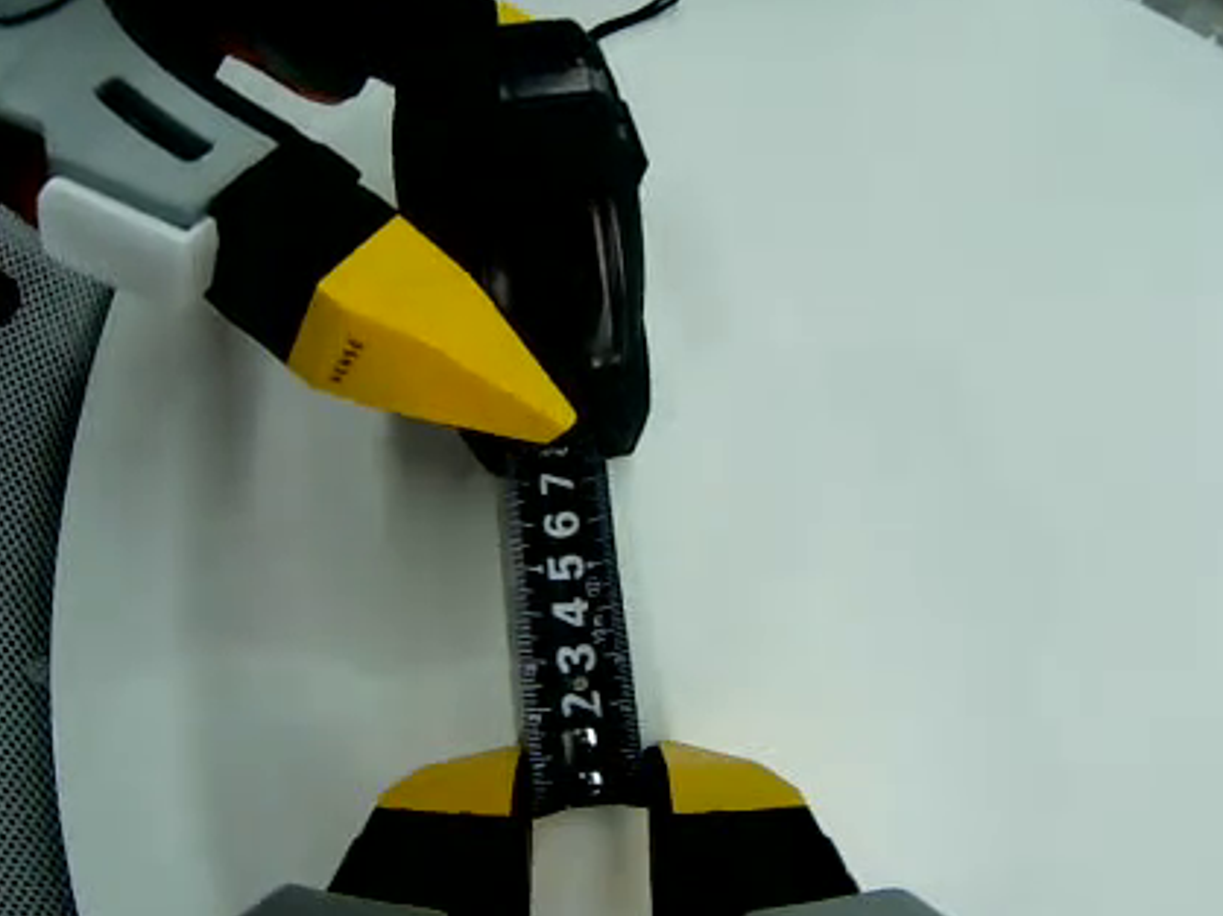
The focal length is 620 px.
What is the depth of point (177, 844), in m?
0.114
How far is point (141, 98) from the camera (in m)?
0.067
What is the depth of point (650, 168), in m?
0.195
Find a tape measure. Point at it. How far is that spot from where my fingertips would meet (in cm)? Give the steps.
Where the fingertips would meet: at (615, 742), depth ≈ 12.5 cm
Tape measure: at (572, 662), depth ≈ 11.8 cm
Ahead = object depth − fingertip depth = 11.8 − 12.5 = -0.7 cm
Right of the fingertips ≈ -0.9 cm
Down from the fingertips ≈ -2.2 cm
Total distance = √(ahead² + right² + down²) = √((-0.7)² + (-0.9)² + (-2.2)²) = 2.5 cm
